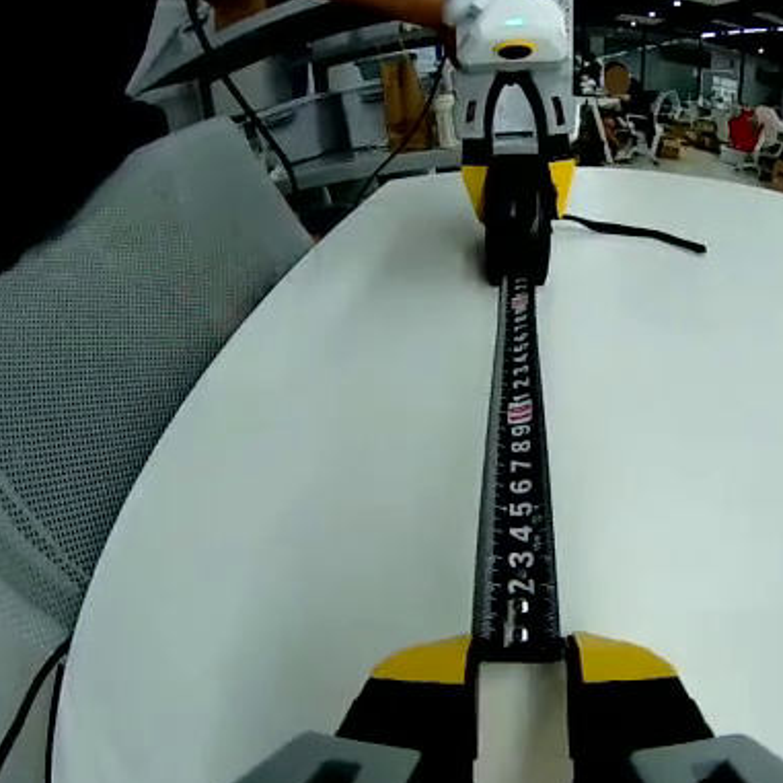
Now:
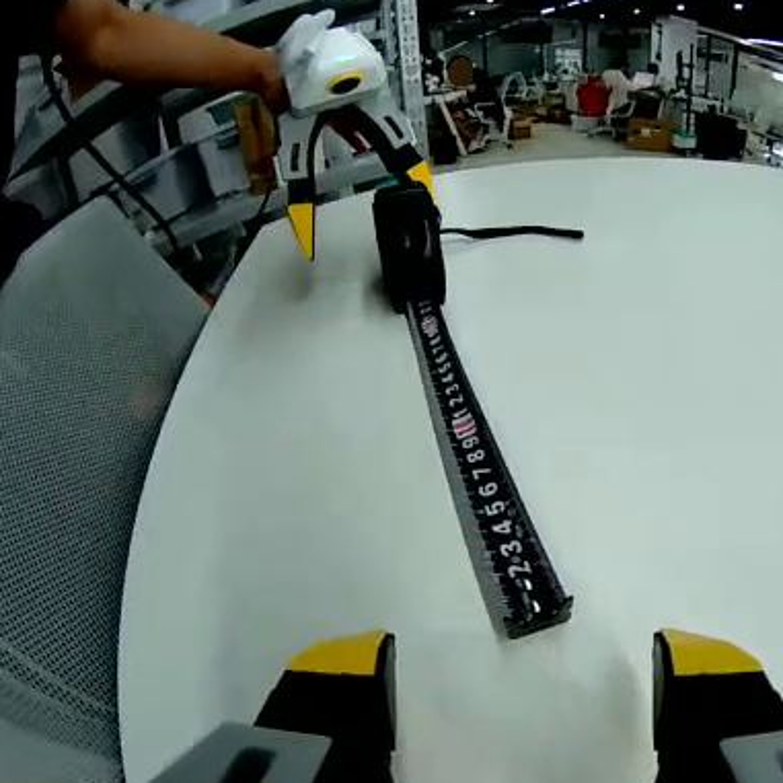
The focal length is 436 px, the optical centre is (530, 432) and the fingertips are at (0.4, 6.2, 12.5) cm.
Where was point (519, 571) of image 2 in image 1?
[520, 589]
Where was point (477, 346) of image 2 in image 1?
[566, 337]
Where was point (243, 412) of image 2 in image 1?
[309, 349]
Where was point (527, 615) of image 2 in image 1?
[505, 641]
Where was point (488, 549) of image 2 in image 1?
[494, 553]
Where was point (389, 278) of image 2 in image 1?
[489, 246]
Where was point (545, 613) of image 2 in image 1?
[531, 645]
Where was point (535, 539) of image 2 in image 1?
[551, 557]
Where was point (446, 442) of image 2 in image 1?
[495, 425]
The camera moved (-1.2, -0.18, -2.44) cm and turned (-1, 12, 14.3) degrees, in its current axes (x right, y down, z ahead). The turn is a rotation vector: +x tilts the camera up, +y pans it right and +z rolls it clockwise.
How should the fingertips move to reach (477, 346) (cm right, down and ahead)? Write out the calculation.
Same point in image 1: (566, 337)
Lens distortion: small
Without the rotation = (566, 337) rotated by (1, -12, -14.3) degrees = (449, 333)
Disparity in x = 449 − 477 = -28 px
Pixels from centre = 449 − 530 = -81 px
Depth = (focal length × move right − pixels from centre × move ahead) / disparity = (436 × (-1.2) − (-81) × (-2.44)) / (-28) = (-523.2 − 197.64) / (-28) = -720.84 / (-28) = 25.7 cm
Right of the camera = (x − centre x) × depth / focal length = (477 − 530) × 25.7 / 436 = -3.1 cm
Down from the camera = (y − centre y) × depth / focal length = (346 − 432) × 25.7 / 436 = -5.1 cm
From the fingertips = (right, down, depth) − fingertips = (-3.1, -5.1, 25.7) − (0.4, 6.2, 12.5) = (-3.5, -11.3, 13.2) cm
Between the fingers? no
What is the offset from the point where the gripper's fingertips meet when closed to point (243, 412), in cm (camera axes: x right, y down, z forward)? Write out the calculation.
Same point in image 1: (309, 349)
Lens distortion: too large to triangulate
Estimated depth ≈ 23.1 cm
Right of the camera ≈ -18.0 cm
Down from the camera ≈ -1.3 cm
From the fingertips = (right, down, depth) − fingertips = (-18.0, -1.3, 23.1) − (0.4, 6.2, 12.5) = (-18.4, -7.5, 10.6) cm
Between the fingers? no
